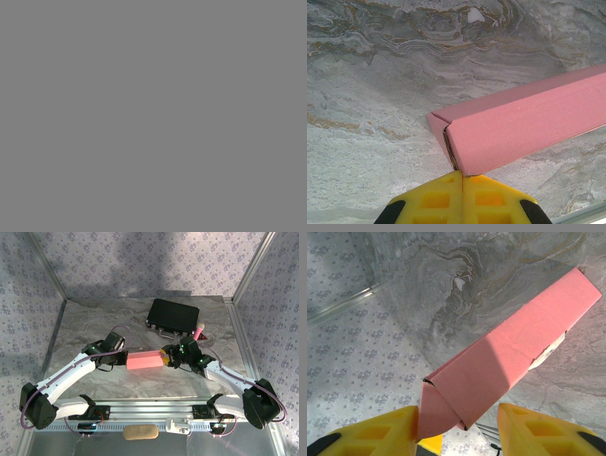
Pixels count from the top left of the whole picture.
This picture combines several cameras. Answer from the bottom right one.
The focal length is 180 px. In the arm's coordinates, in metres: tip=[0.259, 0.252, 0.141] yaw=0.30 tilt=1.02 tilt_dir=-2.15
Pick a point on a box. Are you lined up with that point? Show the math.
Box: at (508, 358)
Going straight down, the gripper lands at: (589, 300)
Gap right in the picture: about -0.003 m
Gap up in the picture: about 0.014 m, ignoring height (the point only appears below the landing spot because of the viewpoint)
Picture right, in the arm's axes = (cos(yaw), sin(yaw)) = (cos(0.30), sin(0.30)) = (0.955, 0.296)
Picture up, in the arm's axes = (-sin(yaw), cos(yaw)) = (-0.296, 0.955)
Move = gap right * picture right + gap up * picture up = -0.003 * (0.955, 0.296) + 0.014 * (-0.296, 0.955) = (-0.007, 0.012) m
Target = tip + move = (0.259, 0.252) + (-0.007, 0.012) = (0.252, 0.264) m
Distance to move = sqrt((-0.007)^2 + 0.012^2) = 0.014 m
Lined up (within 0.02 m)? 0.014 < 0.02, so yes
